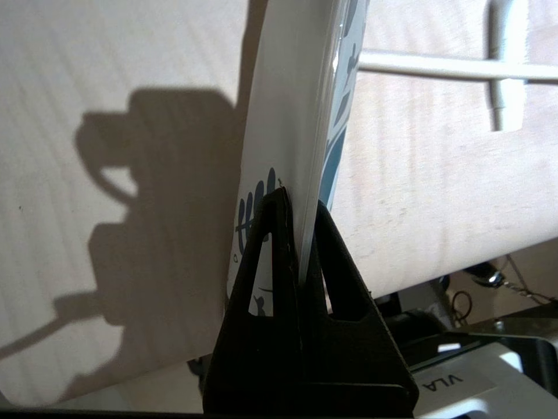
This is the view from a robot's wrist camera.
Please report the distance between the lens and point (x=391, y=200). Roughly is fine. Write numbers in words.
Twenty centimetres.
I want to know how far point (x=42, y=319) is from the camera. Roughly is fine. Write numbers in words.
Seventeen centimetres.
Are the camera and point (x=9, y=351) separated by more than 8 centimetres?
Yes.
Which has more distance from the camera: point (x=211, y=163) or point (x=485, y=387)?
Point (x=485, y=387).
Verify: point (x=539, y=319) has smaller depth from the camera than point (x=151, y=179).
No.
